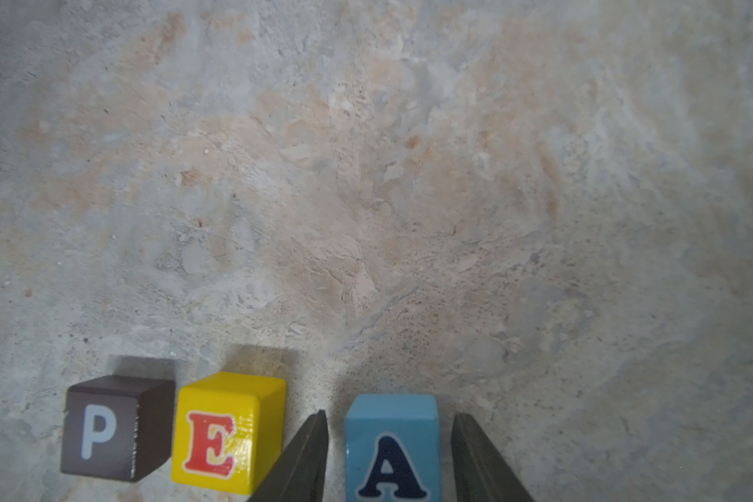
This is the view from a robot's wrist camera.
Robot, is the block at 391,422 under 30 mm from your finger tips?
Yes
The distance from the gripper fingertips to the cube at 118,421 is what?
99 mm
